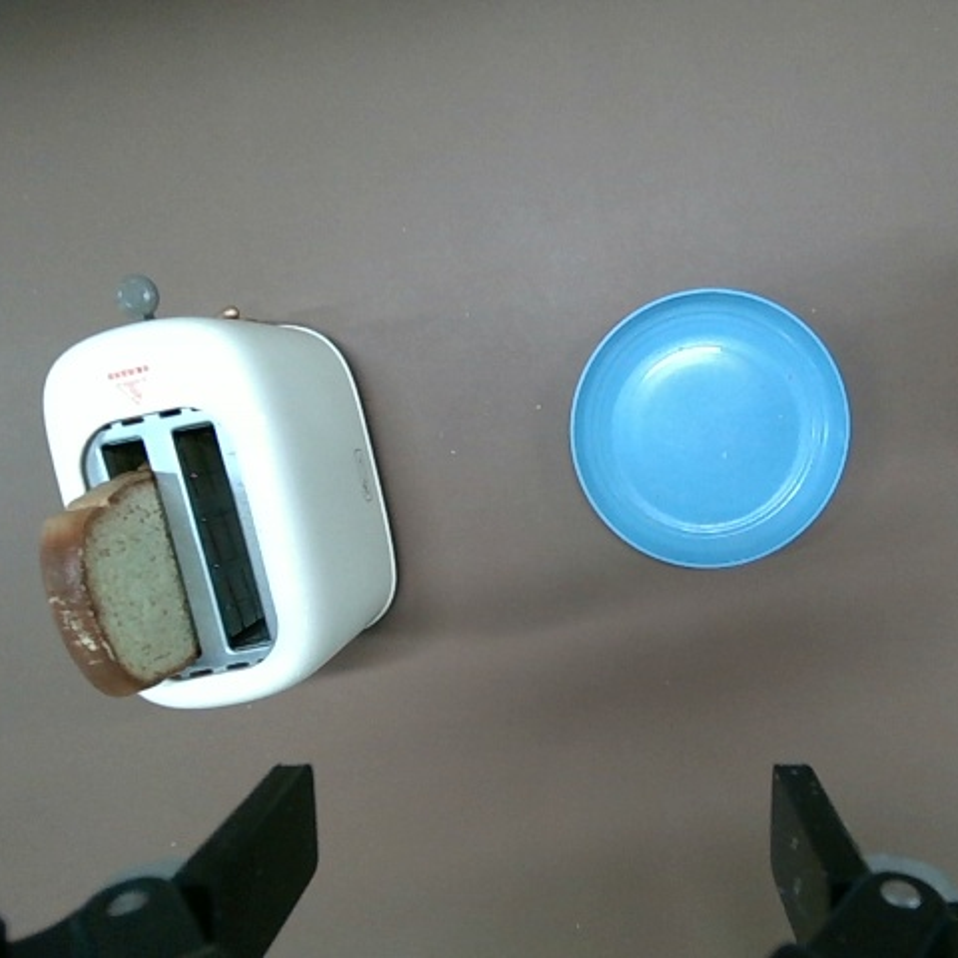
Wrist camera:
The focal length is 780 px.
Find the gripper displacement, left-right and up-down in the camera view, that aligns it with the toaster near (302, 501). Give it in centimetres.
15.8 to the left / 2.9 up
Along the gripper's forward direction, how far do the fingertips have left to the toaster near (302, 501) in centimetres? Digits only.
28.2
